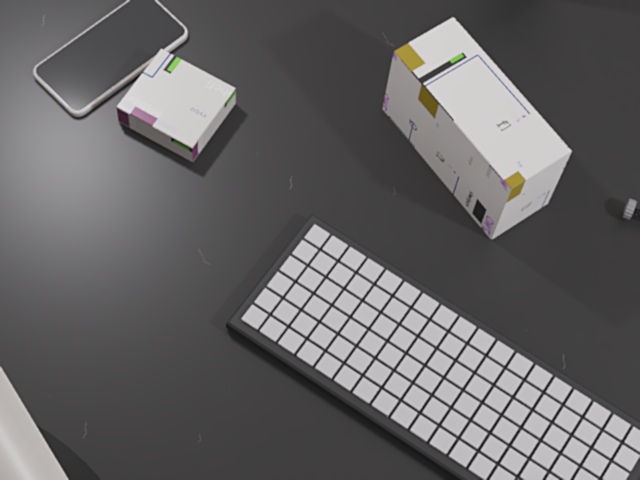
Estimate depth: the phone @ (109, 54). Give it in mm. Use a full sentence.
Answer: The phone @ (109, 54) has a depth from the camera of 1278 millimeters.
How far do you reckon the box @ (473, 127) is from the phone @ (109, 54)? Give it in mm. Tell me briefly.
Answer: From the box @ (473, 127) to the phone @ (109, 54) it is 357 millimeters.
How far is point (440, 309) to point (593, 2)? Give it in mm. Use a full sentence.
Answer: The direct distance between point (440, 309) and point (593, 2) works out to 382 millimeters.
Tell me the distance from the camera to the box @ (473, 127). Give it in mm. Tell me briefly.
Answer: The box @ (473, 127) appears at a camera distance of 1163 millimeters.
